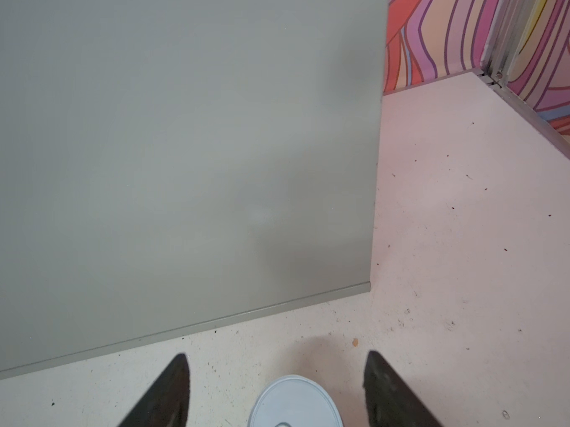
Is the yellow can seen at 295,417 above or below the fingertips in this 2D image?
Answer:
below
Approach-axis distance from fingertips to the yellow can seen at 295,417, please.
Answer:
around 64 millimeters
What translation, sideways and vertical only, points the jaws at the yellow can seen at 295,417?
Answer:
20 millimeters to the right / 148 millimeters down
